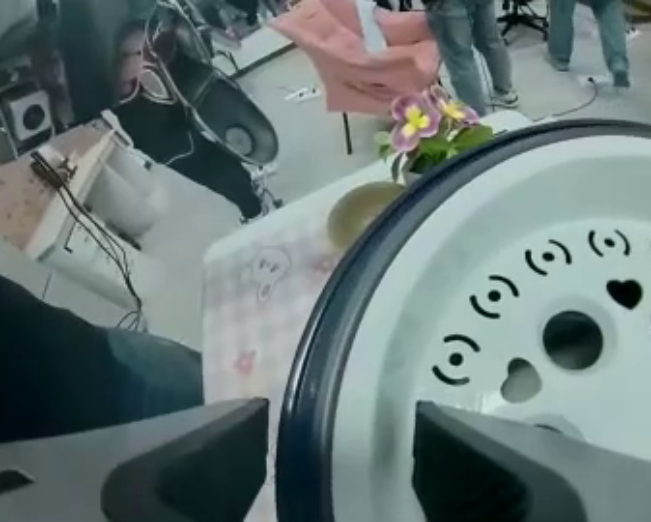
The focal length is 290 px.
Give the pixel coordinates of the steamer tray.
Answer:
[638, 352]

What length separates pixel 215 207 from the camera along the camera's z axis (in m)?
2.073

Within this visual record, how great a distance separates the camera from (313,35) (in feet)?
4.048

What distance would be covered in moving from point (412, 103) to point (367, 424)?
0.944 ft

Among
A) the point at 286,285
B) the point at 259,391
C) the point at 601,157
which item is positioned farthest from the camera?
the point at 286,285

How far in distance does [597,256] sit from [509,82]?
1940 millimetres

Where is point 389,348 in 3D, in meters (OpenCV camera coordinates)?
(0.021, 0.030, 0.096)

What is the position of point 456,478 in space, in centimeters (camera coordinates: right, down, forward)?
(3.2, 5.4, 5.8)

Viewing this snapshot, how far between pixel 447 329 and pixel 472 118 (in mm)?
277

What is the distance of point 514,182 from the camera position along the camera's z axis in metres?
0.102

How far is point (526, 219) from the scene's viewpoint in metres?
0.106

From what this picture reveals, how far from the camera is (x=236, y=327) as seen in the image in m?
0.411

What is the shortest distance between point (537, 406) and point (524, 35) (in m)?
2.944

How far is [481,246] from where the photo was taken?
107 millimetres

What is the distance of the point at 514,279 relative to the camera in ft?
0.350

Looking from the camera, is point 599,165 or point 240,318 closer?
point 599,165

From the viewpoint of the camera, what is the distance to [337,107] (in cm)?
147.4

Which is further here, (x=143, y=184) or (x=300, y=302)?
(x=143, y=184)
